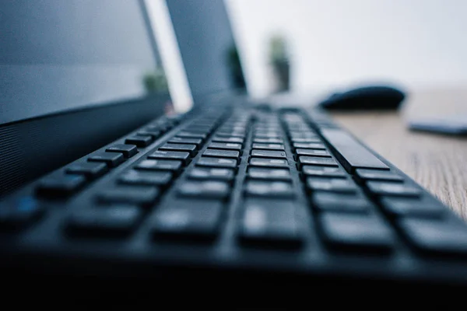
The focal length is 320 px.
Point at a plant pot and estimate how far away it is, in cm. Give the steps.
Pixel: (282, 75)
Edge pixels: (280, 61), (283, 91)
Size in the image = √((283 - 280)² + (91 - 61)²) = 30 px
Real size ≈ 5.2 cm
Depth = focal length × real size / size in the image = 320 × 5.2 / 30 = 55.5 cm
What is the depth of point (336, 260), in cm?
8.6
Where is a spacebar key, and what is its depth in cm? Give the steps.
Pixel: (351, 151)
Edge pixels: (321, 131), (388, 169)
Size in the image = √((388 - 321)² + (169 - 131)²) = 77 px
Real size ≈ 3.6 cm
Depth = focal length × real size / size in the image = 320 × 3.6 / 77 = 15.0 cm
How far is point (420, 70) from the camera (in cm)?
67.3
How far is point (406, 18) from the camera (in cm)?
60.1
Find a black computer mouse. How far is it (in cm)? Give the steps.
Pixel: (366, 99)
Edge pixels: (320, 103), (405, 96)
Size in the image = √((405 - 320)² + (103 - 96)²) = 85 px
Real size ≈ 8.8 cm
Depth = focal length × real size / size in the image = 320 × 8.8 / 85 = 33.1 cm
